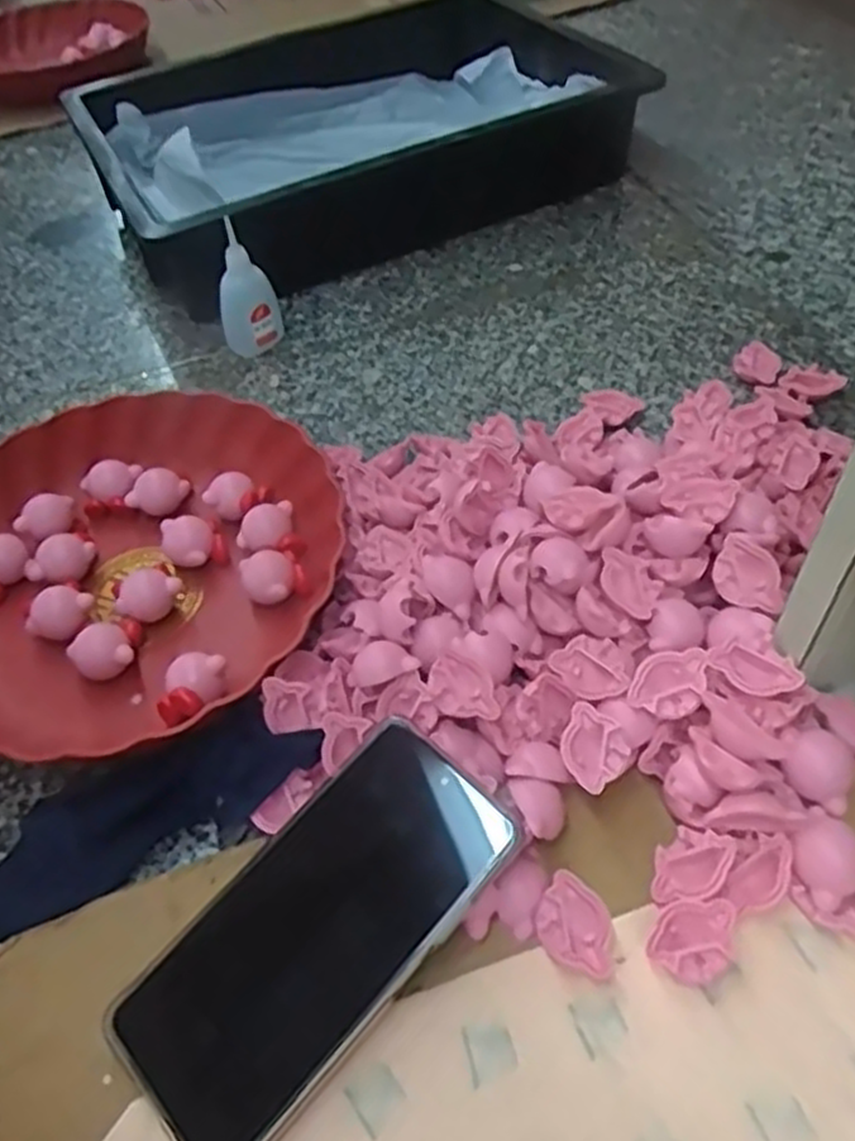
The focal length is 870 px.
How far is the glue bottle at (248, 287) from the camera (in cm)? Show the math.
Edge pixels: (227, 216), (259, 356)
True span ≈ 10.3 cm
Span in pixels = √((259 - 227)² + (356 - 216)²) = 144 px
Depth = focal length · true span / span in pixels = 870 · 10.3 / 144 = 62.2 cm
